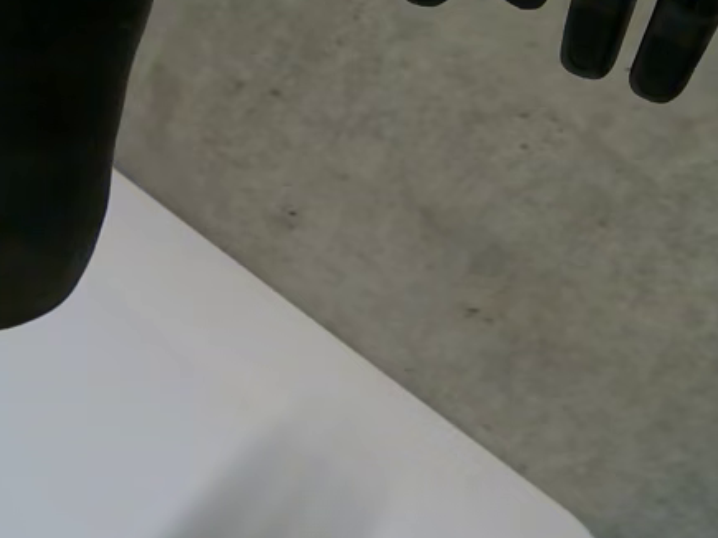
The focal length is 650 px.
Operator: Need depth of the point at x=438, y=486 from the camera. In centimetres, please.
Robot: Roughly 56 centimetres
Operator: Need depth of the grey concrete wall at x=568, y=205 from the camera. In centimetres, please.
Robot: Roughly 57 centimetres
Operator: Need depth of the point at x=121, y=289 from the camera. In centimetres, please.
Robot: Roughly 54 centimetres
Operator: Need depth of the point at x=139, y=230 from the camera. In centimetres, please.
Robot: Roughly 62 centimetres
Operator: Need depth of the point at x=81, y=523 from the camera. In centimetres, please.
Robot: Roughly 36 centimetres
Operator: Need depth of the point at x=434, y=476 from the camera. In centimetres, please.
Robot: Roughly 57 centimetres
